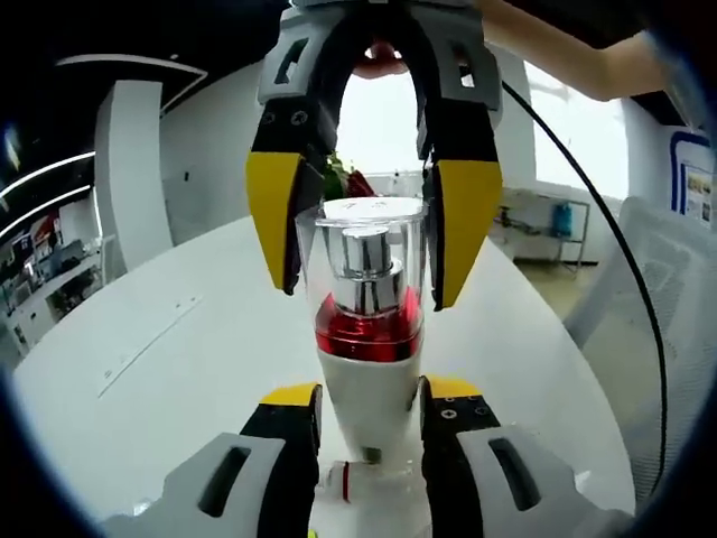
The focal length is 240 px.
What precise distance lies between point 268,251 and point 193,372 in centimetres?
24.2

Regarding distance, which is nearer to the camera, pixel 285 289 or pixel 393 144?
pixel 285 289

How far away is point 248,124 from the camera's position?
2084 millimetres

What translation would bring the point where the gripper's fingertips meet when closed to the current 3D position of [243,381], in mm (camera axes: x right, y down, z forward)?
(-118, 65, 74)

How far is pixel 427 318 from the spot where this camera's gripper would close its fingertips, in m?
0.181

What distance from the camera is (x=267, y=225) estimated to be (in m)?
0.071

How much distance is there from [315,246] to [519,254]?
2527mm

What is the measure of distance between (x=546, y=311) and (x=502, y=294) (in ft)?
0.255

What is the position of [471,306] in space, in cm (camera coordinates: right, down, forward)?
(14.9, 5.2, 29.8)

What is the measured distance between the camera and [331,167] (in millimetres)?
796

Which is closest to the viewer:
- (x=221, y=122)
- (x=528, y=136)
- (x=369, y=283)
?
(x=369, y=283)

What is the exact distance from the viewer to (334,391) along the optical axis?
3.43 inches

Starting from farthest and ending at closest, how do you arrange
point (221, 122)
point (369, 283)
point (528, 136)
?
point (221, 122) → point (528, 136) → point (369, 283)

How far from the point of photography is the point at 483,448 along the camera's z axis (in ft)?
0.146

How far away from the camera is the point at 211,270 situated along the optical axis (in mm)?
498

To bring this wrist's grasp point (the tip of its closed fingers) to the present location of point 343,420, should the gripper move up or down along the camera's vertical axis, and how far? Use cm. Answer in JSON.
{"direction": "down", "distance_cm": 2.2}

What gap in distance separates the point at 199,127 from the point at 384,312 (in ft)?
11.295

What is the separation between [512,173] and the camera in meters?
1.904

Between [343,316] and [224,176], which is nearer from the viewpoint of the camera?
[343,316]

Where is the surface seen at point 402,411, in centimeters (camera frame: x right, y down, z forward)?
(1.8, 6.4, 9.1)

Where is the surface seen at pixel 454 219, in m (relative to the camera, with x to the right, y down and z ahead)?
(0.027, -0.014, 0.064)

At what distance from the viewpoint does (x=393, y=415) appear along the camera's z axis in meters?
0.089

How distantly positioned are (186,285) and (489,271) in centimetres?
63.5

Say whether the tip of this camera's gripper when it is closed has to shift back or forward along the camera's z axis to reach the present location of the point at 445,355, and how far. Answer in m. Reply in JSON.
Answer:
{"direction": "forward", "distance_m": 0.097}

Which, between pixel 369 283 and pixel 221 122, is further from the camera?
pixel 221 122

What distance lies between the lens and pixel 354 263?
2.37 inches

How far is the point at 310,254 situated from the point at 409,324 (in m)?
0.036
